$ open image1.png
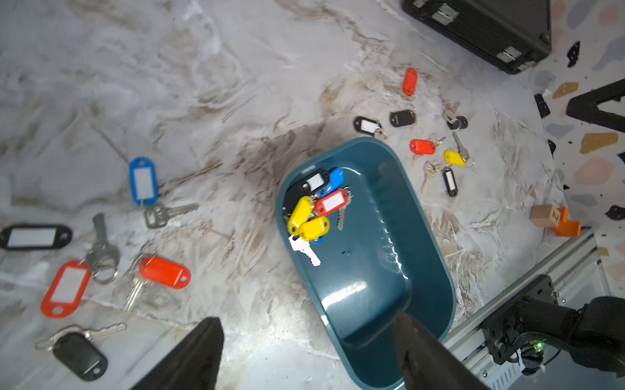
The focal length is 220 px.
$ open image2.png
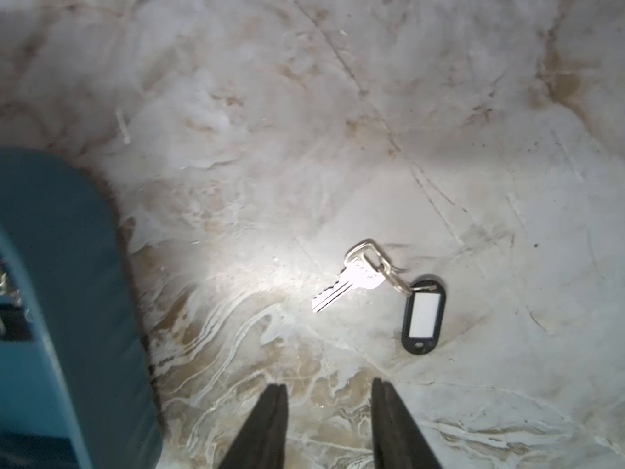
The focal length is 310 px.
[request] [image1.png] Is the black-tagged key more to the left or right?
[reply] Left.
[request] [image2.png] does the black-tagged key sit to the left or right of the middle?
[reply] Right.
